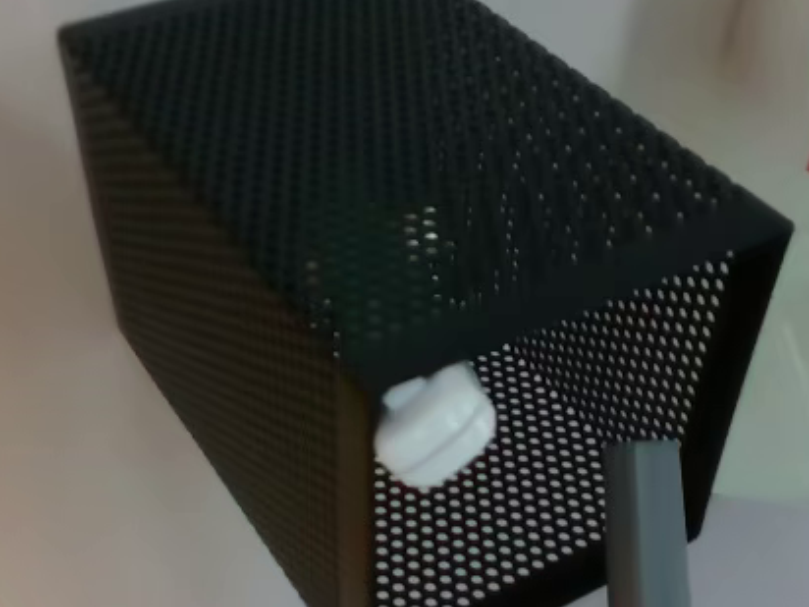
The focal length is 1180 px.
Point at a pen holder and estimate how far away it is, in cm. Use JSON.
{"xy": [326, 248], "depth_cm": 16.4}
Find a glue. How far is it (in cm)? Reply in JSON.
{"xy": [431, 431], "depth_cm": 14.4}
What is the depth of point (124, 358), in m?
0.261
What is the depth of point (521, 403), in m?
0.237
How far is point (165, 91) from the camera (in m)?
0.194
